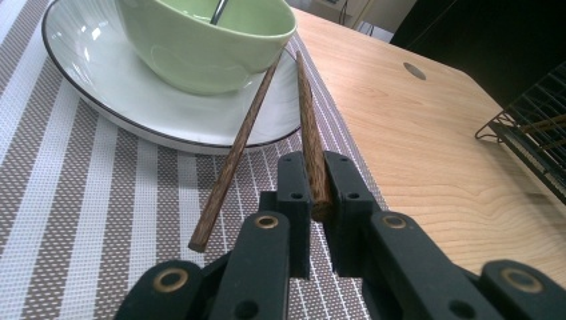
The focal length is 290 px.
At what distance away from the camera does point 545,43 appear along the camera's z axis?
1145mm

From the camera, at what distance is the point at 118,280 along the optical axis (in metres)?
0.125

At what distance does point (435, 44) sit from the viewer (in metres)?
1.447

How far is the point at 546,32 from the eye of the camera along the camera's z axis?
3.763 ft

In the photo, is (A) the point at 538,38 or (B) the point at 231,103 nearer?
(B) the point at 231,103

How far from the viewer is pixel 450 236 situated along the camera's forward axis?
248 millimetres

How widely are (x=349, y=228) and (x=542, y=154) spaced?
1.521 ft

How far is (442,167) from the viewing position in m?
0.323

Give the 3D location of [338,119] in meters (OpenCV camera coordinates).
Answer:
(0.055, -0.041, 0.291)

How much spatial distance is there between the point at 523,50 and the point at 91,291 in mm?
1631

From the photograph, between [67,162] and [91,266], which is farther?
[67,162]

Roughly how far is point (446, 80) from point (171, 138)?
57.3 centimetres

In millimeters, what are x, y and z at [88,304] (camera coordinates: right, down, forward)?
(-79, 59, 116)

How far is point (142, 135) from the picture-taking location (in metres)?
0.152

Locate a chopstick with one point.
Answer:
[307,120]

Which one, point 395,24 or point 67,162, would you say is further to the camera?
point 395,24

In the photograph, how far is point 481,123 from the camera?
0.483 m

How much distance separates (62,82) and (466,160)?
414 mm
